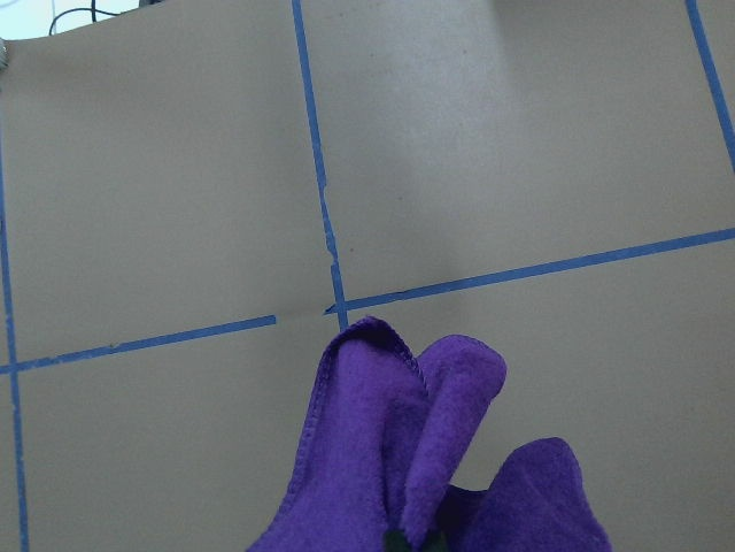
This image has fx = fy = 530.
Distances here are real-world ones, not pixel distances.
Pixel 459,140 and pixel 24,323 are 0.54 meters apart.
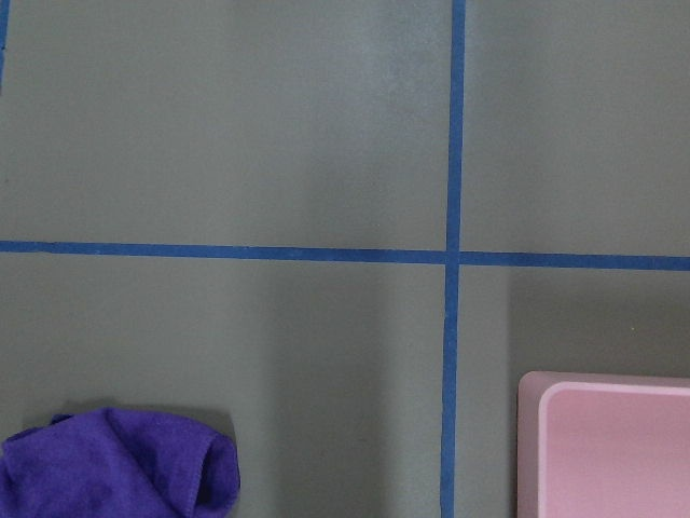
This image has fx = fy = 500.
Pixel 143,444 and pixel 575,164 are 0.39 meters apart.
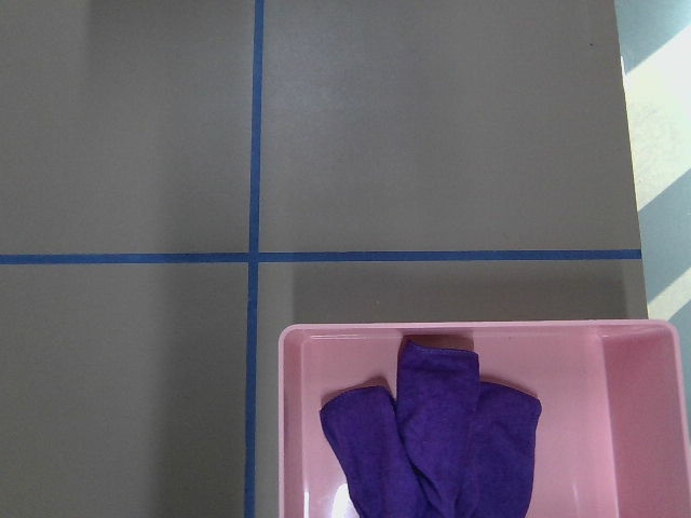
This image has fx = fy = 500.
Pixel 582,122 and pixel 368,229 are 0.26 meters apart.
